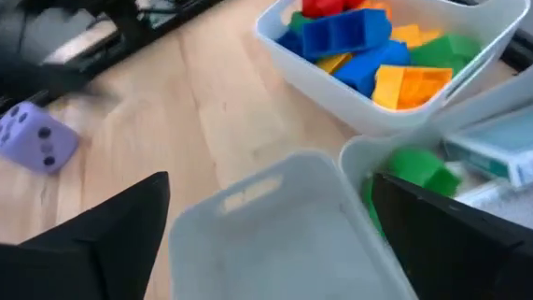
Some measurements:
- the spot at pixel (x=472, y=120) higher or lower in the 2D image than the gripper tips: higher
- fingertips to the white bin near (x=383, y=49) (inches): right 4.0; up 1.3; forward 6.2
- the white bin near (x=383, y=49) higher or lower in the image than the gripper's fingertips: higher
